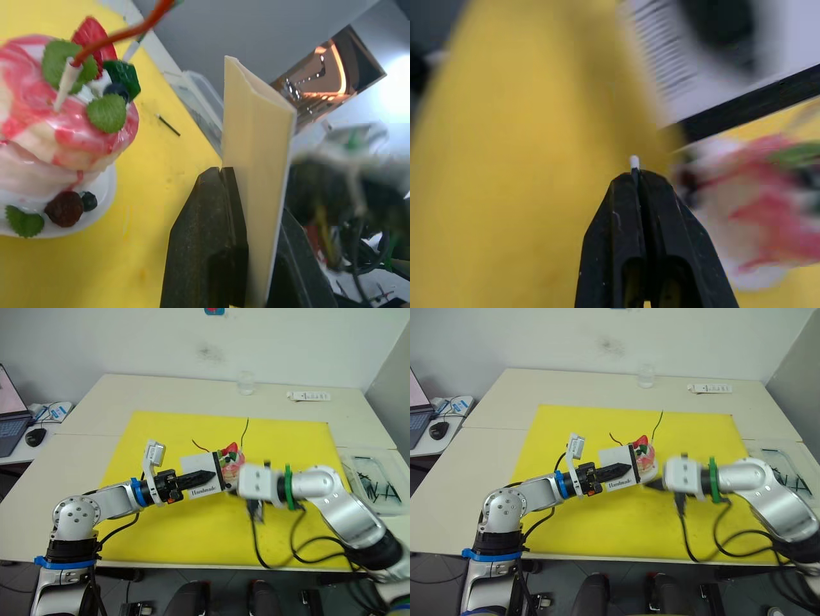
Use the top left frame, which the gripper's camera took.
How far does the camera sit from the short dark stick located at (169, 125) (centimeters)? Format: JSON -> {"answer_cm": 38.0}
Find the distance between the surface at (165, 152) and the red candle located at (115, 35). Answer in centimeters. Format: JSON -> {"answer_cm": 25.1}
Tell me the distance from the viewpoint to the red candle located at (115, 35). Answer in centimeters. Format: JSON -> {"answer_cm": 8.2}
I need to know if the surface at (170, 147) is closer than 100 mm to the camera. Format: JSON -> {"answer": false}
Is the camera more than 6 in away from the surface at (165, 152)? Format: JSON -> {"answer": true}
